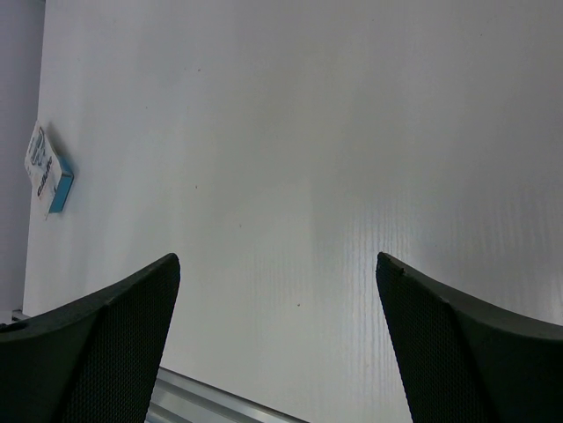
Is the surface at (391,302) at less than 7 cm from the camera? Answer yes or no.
no
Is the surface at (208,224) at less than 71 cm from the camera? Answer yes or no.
yes
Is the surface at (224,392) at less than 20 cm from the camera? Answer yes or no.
no
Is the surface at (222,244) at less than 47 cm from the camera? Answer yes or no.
yes
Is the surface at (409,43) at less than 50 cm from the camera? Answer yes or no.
yes
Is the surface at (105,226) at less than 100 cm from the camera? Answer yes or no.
yes
